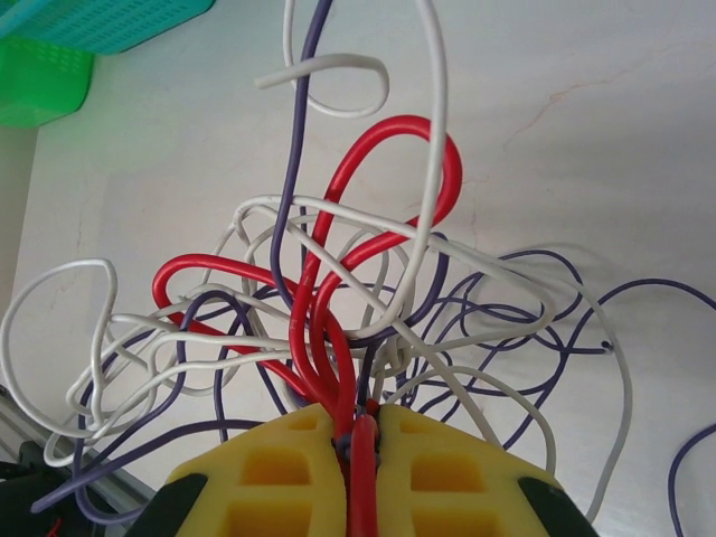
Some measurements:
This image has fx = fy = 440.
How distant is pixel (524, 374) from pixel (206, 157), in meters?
0.285
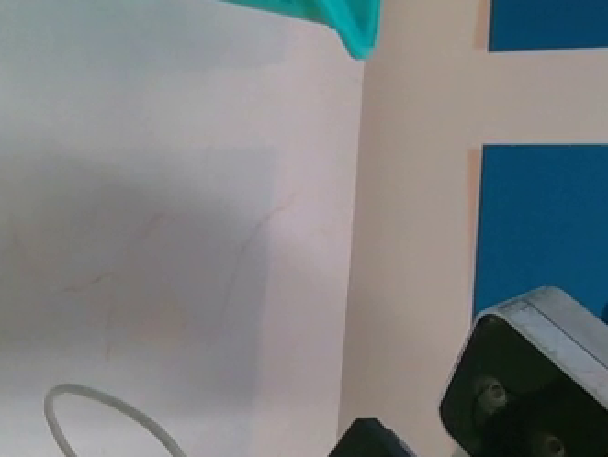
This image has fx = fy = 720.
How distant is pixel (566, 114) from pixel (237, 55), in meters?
0.470
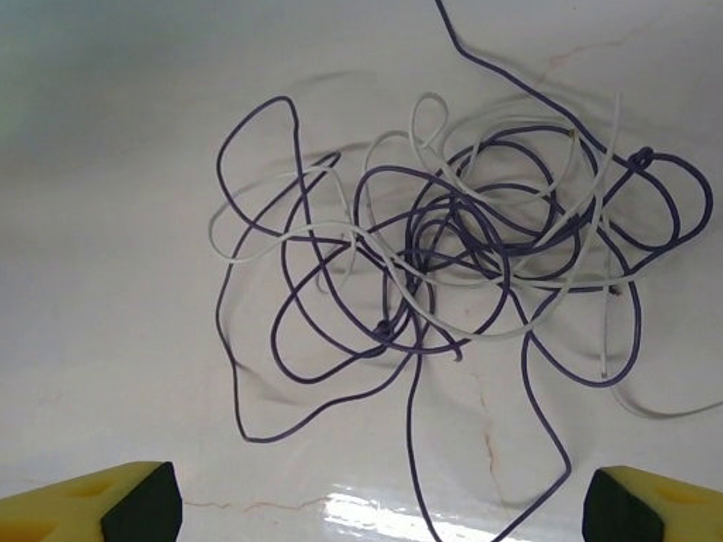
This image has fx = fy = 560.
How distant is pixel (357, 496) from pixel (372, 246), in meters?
0.105
